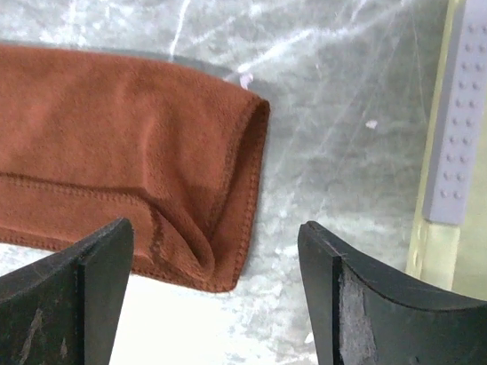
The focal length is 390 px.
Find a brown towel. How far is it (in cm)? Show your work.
Location: (17, 144)
Edges: (26, 245), (65, 50)
Apparent size = √((65 - 26)² + (245 - 50)²) = 199 px
Actual size ≈ 13.3 cm
Depth = focal length · actual size / apparent size = 390 · 13.3 / 199 = 26.1 cm
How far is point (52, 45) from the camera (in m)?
0.254
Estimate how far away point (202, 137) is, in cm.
23.0
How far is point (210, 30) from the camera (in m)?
0.232
